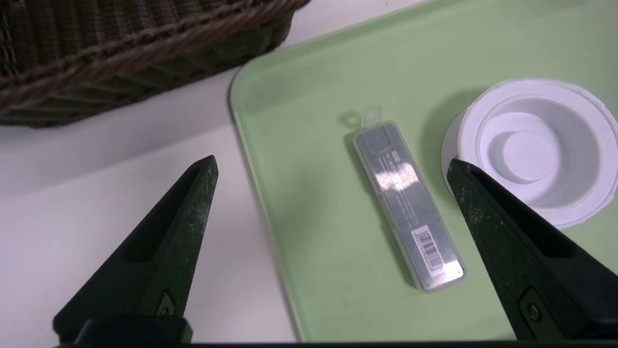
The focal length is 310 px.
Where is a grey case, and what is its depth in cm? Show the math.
Location: (408, 202)
Edges: (373, 126), (444, 285)
Size in the image = sqrt((444 - 373)^2 + (285 - 126)^2) = 174 px
Physical size: about 12.4 cm
Distance = focal length * physical size / size in the image = 310 * 12.4 / 174 = 22.1 cm
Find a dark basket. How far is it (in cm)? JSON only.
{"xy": [96, 53], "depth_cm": 16.9}
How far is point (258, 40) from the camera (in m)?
0.22
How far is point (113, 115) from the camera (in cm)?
27.3
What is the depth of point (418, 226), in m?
0.22
